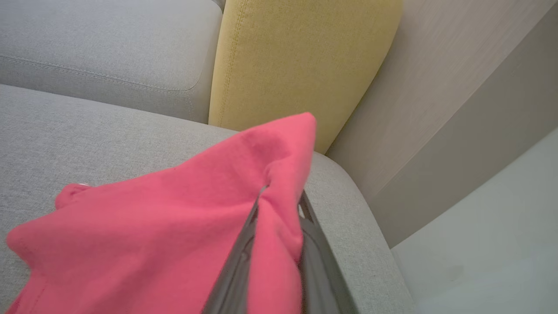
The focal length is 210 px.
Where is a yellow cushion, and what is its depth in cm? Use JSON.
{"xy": [303, 48], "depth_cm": 36.3}
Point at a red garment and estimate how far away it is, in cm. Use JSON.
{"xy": [124, 253], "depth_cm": 13.3}
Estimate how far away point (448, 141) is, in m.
0.339
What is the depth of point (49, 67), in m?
0.375
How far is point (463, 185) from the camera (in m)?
0.443
